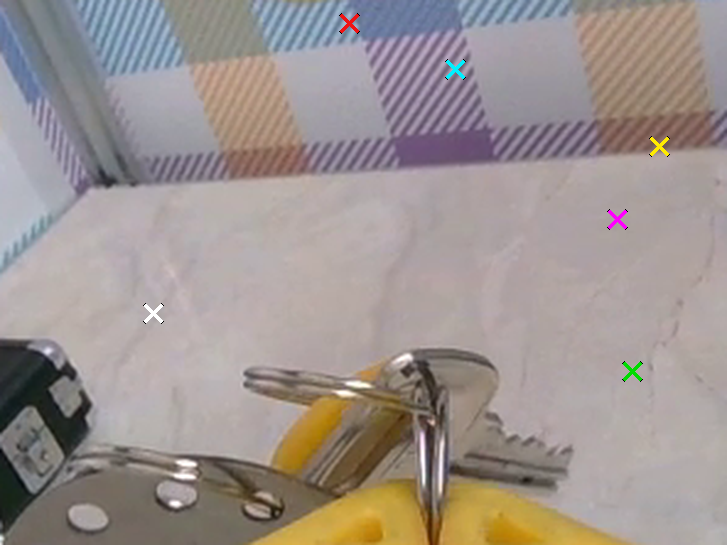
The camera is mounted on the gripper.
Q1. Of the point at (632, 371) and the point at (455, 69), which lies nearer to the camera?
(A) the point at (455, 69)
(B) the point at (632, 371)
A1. (B)

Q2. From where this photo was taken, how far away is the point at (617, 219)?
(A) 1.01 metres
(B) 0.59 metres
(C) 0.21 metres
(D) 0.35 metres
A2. (B)

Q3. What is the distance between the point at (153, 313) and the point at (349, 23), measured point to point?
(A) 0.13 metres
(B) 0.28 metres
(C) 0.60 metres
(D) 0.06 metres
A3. (B)

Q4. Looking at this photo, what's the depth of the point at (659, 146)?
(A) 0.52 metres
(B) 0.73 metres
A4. (B)

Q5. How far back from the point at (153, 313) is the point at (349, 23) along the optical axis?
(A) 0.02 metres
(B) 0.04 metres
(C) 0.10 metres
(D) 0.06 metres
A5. (C)

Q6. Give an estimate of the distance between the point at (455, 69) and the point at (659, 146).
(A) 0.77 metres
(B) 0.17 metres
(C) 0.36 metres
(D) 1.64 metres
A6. (B)

